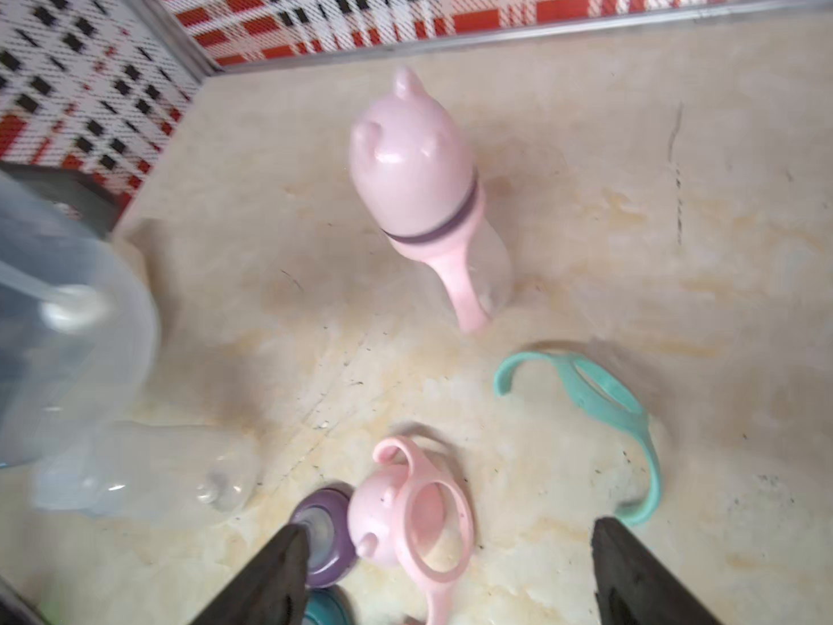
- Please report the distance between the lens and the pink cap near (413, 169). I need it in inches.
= 7.7
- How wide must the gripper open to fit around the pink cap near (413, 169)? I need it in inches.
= 2.4
